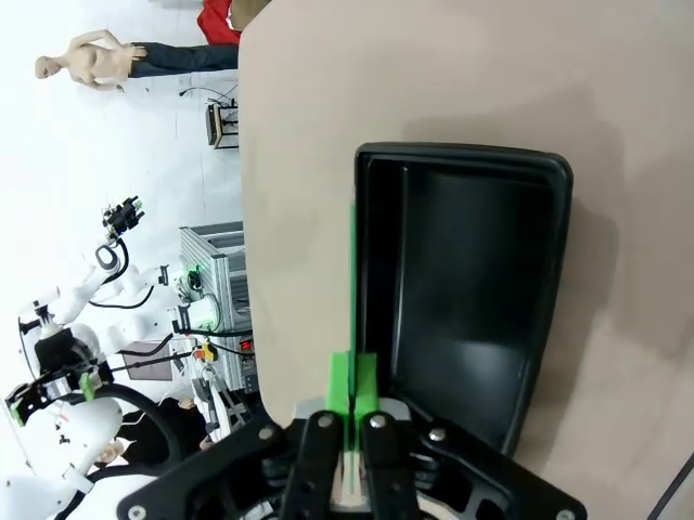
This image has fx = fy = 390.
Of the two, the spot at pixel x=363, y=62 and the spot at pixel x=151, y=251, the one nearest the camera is the spot at pixel x=363, y=62.
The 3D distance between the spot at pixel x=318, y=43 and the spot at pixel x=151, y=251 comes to 288 cm.
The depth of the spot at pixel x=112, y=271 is 145 cm.
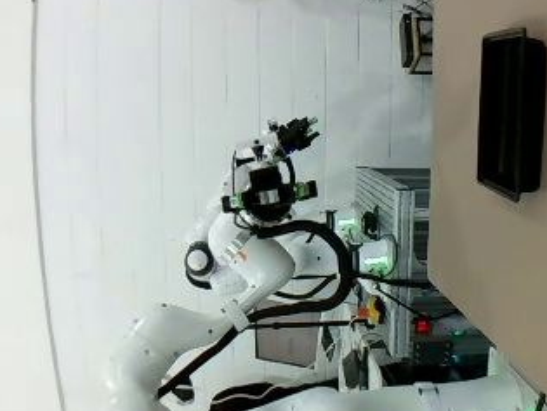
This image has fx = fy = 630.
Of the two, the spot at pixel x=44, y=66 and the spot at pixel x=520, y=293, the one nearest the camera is the spot at pixel x=520, y=293.
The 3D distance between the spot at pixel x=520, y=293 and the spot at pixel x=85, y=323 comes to 348 cm.
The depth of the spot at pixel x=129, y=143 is 365 cm.
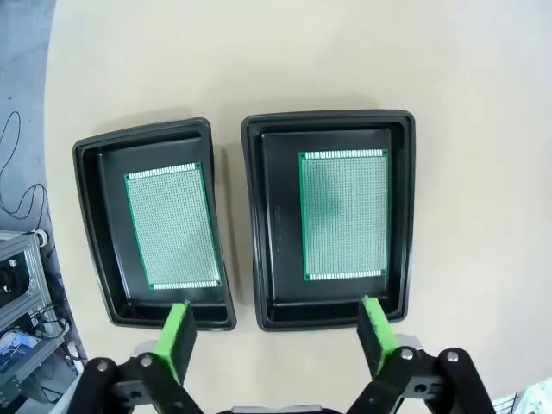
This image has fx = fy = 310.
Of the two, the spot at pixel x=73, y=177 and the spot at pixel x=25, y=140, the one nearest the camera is the spot at pixel x=73, y=177.
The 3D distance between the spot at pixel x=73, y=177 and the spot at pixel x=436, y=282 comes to 39 cm.
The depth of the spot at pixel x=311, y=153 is 26 cm.
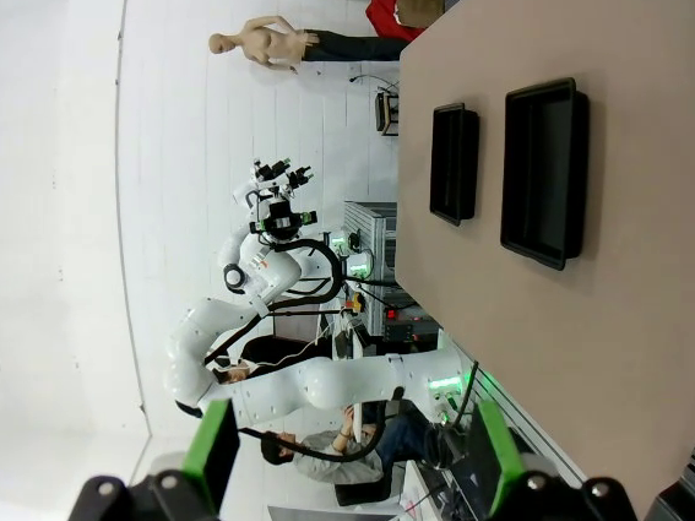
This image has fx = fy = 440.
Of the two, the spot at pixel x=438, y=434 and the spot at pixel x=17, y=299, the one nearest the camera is the spot at pixel x=438, y=434.
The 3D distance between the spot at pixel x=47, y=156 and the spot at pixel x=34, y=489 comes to 292 cm.
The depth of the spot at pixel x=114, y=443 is 357 cm.
